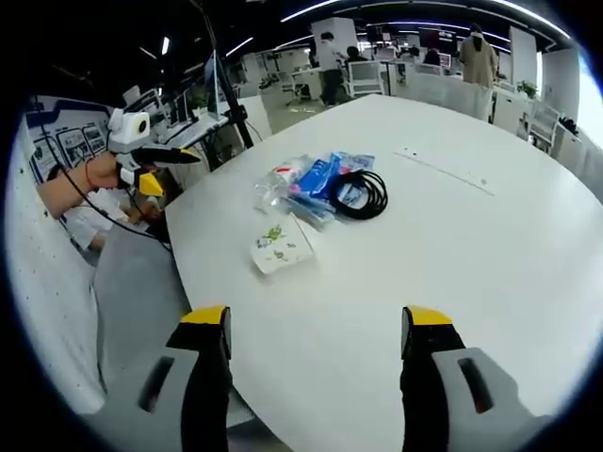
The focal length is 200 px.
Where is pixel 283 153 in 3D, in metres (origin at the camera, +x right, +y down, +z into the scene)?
(-0.089, -0.198, 0.580)

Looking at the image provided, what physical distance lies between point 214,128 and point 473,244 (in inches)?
28.18

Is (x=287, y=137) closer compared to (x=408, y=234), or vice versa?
(x=408, y=234)

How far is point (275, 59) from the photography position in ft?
13.459

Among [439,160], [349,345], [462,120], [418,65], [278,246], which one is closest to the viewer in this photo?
[349,345]

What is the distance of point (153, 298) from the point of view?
0.823 ft

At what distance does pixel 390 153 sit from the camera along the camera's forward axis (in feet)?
1.541

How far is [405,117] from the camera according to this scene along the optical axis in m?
0.647

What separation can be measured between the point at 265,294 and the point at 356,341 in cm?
14.8

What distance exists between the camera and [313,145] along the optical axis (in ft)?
1.894

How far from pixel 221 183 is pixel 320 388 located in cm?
55.2

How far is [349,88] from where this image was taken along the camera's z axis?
8.205 feet

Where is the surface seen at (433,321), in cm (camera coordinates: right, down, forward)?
(5.9, 5.0, 7.4)

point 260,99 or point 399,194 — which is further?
point 260,99

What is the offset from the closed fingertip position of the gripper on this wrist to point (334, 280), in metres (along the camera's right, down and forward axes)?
(0.020, 0.032, 0.144)

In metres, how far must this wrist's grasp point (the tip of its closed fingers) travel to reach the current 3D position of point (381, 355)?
0.141

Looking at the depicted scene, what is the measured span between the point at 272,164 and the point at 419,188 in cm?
39.2

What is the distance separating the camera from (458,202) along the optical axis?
1.030 ft

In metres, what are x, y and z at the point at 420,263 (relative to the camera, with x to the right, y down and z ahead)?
(0.159, 0.065, 0.257)

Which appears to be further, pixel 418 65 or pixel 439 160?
pixel 418 65

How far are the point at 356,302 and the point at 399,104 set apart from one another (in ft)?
3.054

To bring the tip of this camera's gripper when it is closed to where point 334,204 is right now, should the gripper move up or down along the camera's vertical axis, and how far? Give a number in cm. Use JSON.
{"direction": "up", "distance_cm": 8.0}

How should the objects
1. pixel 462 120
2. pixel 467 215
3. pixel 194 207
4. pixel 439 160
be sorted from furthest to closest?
1. pixel 462 120
2. pixel 194 207
3. pixel 439 160
4. pixel 467 215

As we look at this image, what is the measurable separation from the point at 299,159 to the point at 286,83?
4873 mm

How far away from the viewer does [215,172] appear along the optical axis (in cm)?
60.3

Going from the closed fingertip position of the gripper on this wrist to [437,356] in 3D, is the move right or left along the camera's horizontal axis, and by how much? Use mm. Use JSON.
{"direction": "right", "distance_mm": 35}

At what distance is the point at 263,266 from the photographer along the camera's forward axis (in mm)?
267
